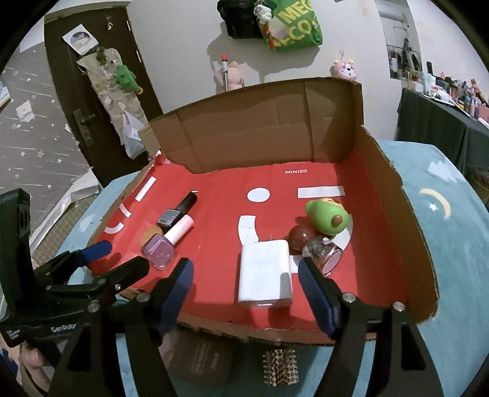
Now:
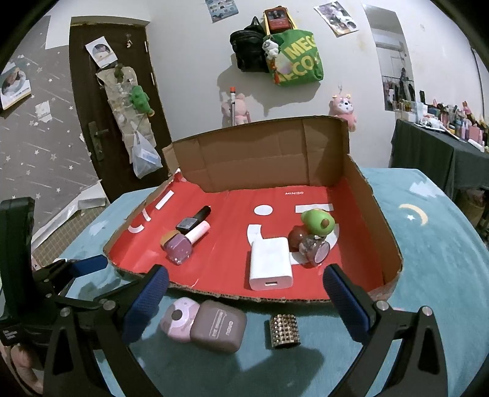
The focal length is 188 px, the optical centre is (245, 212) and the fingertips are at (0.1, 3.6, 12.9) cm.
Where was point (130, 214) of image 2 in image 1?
[106, 213]
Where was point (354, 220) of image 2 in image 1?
[371, 211]
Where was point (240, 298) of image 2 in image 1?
[224, 335]
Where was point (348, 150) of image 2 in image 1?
[362, 119]
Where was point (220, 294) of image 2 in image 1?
[200, 326]
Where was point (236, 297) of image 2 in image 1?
[218, 333]
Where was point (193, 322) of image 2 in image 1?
[173, 355]
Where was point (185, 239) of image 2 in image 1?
[164, 240]
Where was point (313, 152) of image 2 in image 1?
[317, 121]
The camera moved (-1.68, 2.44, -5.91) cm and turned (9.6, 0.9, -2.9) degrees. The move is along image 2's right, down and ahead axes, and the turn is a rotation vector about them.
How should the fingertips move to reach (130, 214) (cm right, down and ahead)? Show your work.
Same point in image 1: (106, 213)
Lens distortion: too large to triangulate
Depth ≈ 27.6 cm
Right of the camera ≈ -19.4 cm
Down from the camera ≈ 0.5 cm
From the fingertips = (right, down, depth) − fingertips = (-19.4, 0.5, 27.6) − (0.1, 3.6, 12.9) = (-19.5, -3.1, 14.7) cm
Would the fingertips close on that exact spot? no
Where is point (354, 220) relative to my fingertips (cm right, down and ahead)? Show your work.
Same point in image 1: (371, 211)
Lens distortion: noticeable, but triangulation still works here
Without the rotation = (371, 211) rotated by (-9.6, -0.9, 2.9) degrees = (368, 249)
Disparity in y = 249 − 220 = 29 px
Pixels from centre = 249 − 212 = 37 px
Depth = (focal length × move down − pixels from centre × move ahead) / disparity = (188 × 2.44 − 37 × (-5.91)) / 29 = (458.72 − (-218.67)) / 29 = 677.39 / 29 = 23.4 cm
Right of the camera ≈ 15.6 cm
Down from the camera ≈ 1.3 cm
From the fingertips = (right, down, depth) − fingertips = (15.6, 1.3, 23.4) − (0.1, 3.6, 12.9) = (15.5, -2.3, 10.5) cm
Would the fingertips close on that exact spot? no
